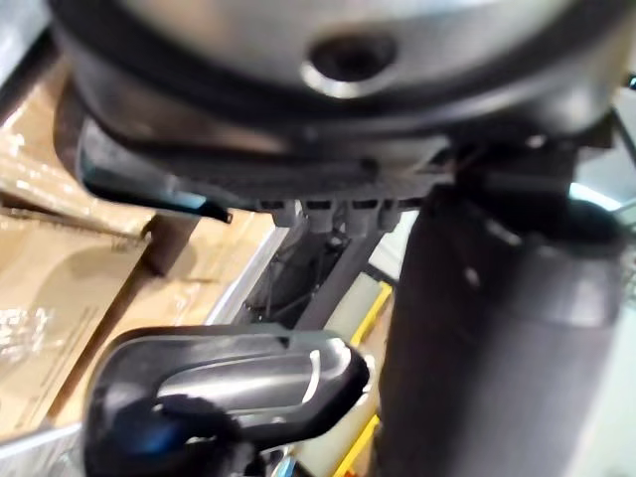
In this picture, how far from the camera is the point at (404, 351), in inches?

2.6 inches.

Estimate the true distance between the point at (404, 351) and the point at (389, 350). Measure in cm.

0.8 centimetres.

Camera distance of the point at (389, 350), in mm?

73 millimetres.

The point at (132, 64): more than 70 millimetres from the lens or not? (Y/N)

N.

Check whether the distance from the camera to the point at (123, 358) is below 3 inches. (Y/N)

N.

